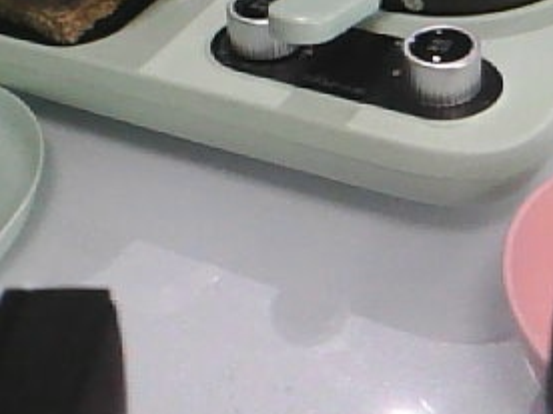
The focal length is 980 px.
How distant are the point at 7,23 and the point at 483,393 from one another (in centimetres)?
28.1

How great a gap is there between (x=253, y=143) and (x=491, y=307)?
121 mm

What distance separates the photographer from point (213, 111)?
0.427m

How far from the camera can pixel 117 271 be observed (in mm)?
429

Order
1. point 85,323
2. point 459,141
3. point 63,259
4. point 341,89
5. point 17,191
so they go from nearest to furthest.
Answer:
point 85,323, point 459,141, point 341,89, point 63,259, point 17,191

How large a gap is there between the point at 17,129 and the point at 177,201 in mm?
93

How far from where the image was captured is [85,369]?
0.306 ft

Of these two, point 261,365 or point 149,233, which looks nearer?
point 261,365

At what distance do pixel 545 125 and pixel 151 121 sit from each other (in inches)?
7.03

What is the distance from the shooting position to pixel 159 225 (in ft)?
1.468

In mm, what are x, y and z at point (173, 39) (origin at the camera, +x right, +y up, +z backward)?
(-48, 78, -453)

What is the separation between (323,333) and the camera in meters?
0.395

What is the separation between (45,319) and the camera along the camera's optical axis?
100mm

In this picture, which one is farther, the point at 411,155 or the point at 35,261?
the point at 35,261

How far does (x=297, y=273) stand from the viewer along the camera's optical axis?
0.419 meters

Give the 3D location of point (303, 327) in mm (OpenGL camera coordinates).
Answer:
(11, -47, -398)

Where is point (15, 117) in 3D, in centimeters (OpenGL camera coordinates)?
(-12.8, 4.4, -48.7)

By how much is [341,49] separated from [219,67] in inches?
2.14

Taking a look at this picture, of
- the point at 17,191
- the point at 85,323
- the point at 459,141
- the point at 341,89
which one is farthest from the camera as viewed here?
the point at 17,191

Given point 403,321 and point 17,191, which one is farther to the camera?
point 17,191

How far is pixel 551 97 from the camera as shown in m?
0.394

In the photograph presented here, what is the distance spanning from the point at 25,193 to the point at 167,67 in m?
0.090

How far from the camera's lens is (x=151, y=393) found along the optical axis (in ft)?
1.254
